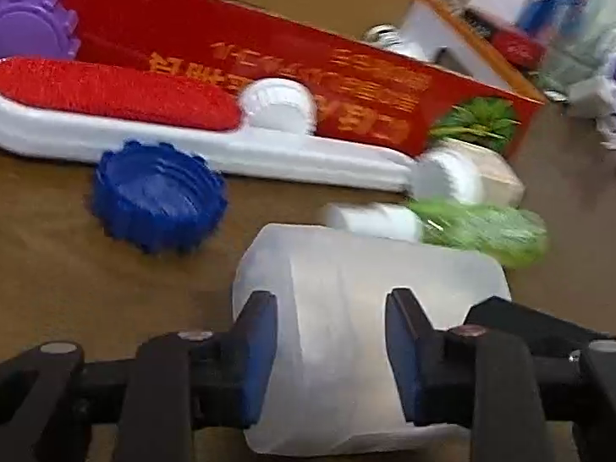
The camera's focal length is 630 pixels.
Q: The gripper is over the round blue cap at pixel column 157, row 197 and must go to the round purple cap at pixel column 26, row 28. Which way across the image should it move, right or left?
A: left
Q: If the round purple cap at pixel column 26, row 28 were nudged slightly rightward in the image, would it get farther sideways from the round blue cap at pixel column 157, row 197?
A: no
